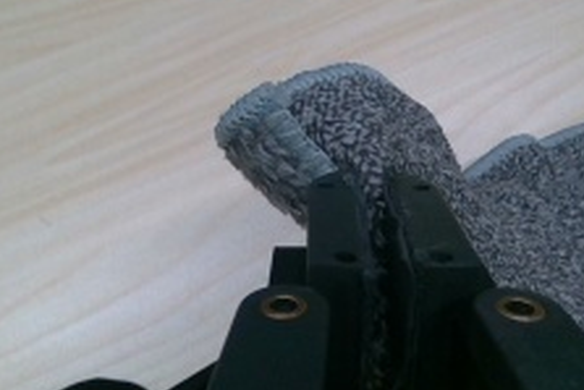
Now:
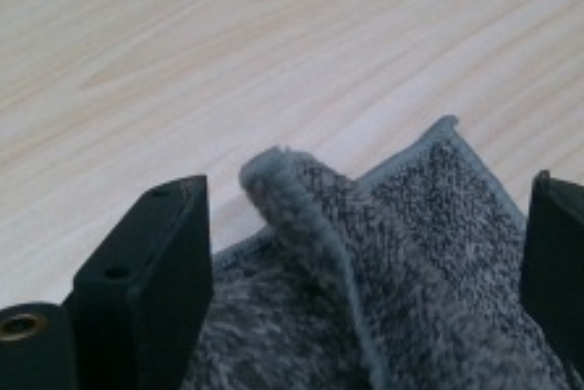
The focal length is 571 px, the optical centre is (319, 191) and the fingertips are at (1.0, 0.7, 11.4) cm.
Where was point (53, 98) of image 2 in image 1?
[399, 6]
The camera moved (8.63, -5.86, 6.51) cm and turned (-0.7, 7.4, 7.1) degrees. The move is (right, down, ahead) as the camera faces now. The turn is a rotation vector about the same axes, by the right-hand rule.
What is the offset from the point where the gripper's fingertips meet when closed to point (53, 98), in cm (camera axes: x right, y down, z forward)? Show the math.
Match in image 1: (399, 6)
Lens distortion: small
Without the rotation = (399, 6) rotated by (0.7, -7.4, -7.1) degrees = (301, -4)
Parallax in x = 301 - 53 = 248 px
Pixels from centre = 301 - 319 = -18 px
Depth = (focal length * move right - pixels from centre * move ahead) / parallax = (571 * 8.63 - (-18) * 6.51) / 248 = (4927.73 - (-117.18)) / 248 = 5044.91 / 248 = 20.3 cm
Right of the camera = (x - centre x) * depth / focal length = (53 - 319) * 20.3 / 571 = -9.5 cm
Down from the camera = (y - centre y) * depth / focal length = (98 - 191) * 20.3 / 571 = -3.3 cm
Offset = (right, down, depth) - fingertips = (-9.5, -3.3, 20.3) - (1.0, 0.7, 11.4) = (-10.5, -4.0, 8.9) cm
If I closed now, would that point be between the fingertips? no
